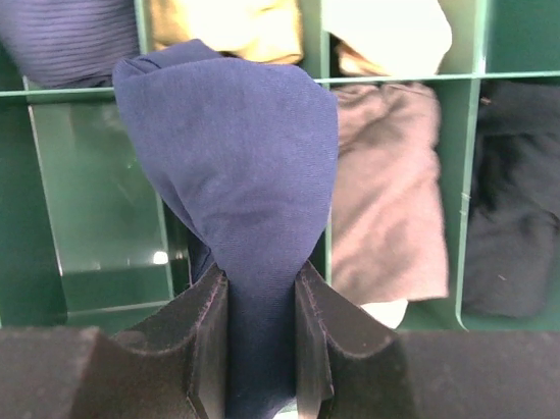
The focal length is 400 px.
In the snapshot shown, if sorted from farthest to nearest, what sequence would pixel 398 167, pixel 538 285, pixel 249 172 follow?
pixel 538 285 → pixel 398 167 → pixel 249 172

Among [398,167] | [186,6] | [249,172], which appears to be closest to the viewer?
[249,172]

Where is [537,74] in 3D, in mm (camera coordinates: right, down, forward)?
(100, -52, 158)

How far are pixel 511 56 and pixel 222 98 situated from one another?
0.165 meters

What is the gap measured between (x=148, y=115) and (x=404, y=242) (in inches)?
4.28

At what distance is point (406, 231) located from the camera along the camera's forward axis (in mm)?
164

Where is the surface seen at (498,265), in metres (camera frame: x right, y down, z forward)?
(0.099, 0.025, 0.184)

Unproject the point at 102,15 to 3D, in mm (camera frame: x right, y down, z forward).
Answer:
(-59, -65, 131)

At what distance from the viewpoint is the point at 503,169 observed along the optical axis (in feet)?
0.569

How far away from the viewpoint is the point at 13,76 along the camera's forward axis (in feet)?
0.503

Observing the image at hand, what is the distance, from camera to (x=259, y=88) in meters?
0.121

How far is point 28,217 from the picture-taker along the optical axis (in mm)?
166

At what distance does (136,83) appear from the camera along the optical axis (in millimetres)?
122

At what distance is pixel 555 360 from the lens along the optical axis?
0.034m

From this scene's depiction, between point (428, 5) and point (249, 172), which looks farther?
point (428, 5)

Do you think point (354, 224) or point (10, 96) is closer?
point (10, 96)

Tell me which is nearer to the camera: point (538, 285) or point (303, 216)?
point (303, 216)

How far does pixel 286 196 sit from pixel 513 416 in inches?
3.63

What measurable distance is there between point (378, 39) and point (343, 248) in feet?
0.266

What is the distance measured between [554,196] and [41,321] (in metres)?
0.226

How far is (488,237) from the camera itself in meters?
0.183

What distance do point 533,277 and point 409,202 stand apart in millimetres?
73

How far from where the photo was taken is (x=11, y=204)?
6.00 inches
